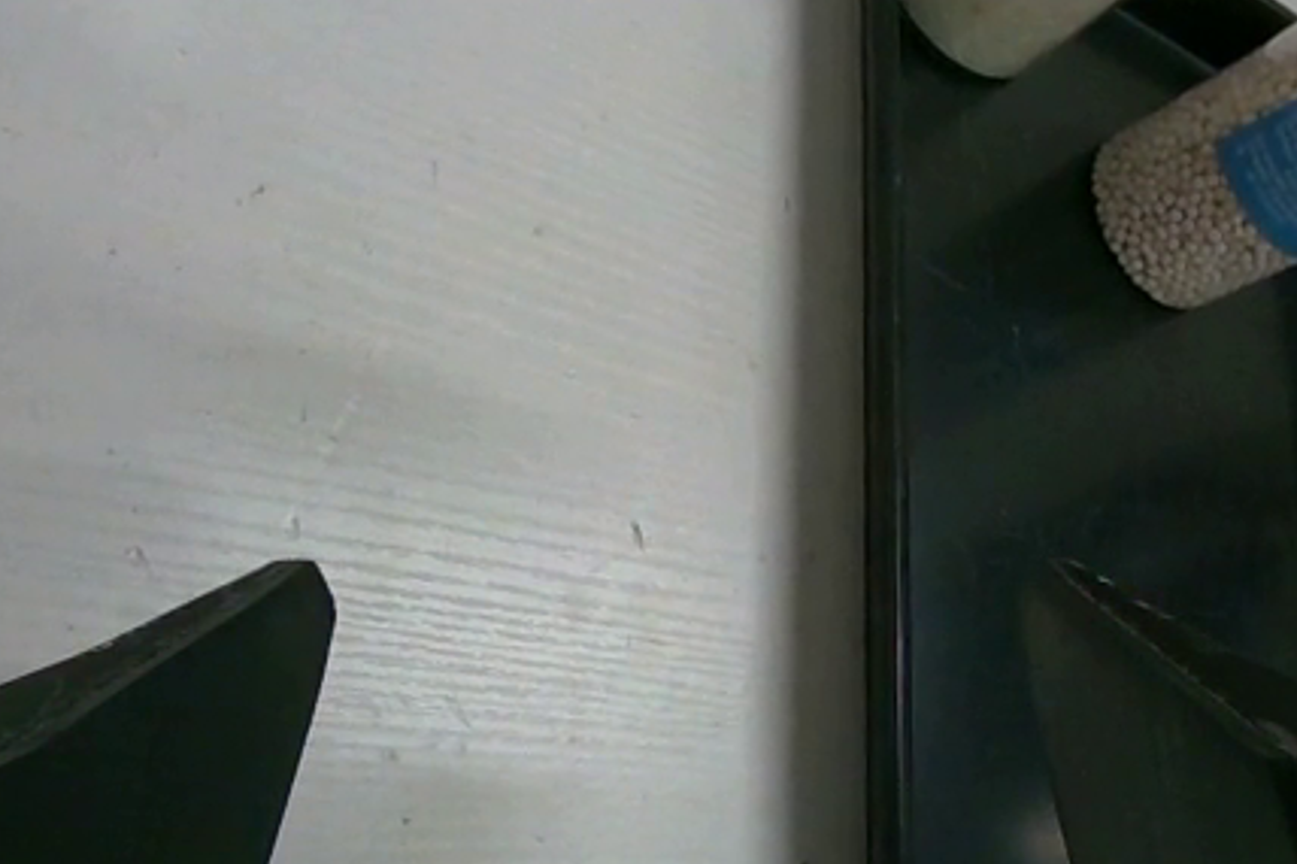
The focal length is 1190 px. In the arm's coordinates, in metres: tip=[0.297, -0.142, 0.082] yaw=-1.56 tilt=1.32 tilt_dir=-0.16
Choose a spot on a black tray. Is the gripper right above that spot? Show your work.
Black tray: at (1234, 456)
Going straight down, the gripper lands at: (451, 681)
Offset right in the image ~ 0.238 m
Offset up in the image ~ 0.091 m
Image right, in the arm's axes = (cos(yaw), sin(yaw)) = (cos(-1.56), sin(-1.56)) = (0.011, -1.000)
Image up, in the arm's axes = (-sin(yaw), cos(yaw)) = (1.000, 0.011)
Move = offset right * image right + offset up * image up = 0.238 * (0.011, -1.000) + 0.091 * (1.000, 0.011) = (0.094, -0.237) m
New position = tip + move = (0.297, -0.142) + (0.094, -0.237) = (0.391, -0.379) m
Length of the move = sqrt(0.094**2 + (-0.237)**2) = 0.255 m
Lined up (within 0.02 m)? 0.255 >= 0.02, so no
